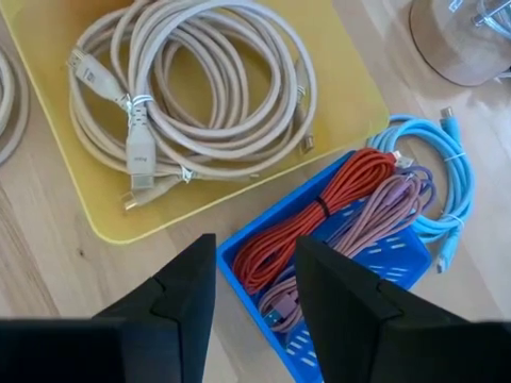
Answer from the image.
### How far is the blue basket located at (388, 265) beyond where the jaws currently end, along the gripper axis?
The blue basket located at (388, 265) is 16.4 cm ahead.

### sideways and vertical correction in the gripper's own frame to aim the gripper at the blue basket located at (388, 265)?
To line the gripper up with the blue basket located at (388, 265) in its own frame, it should move 13.0 cm right and 11.1 cm down.

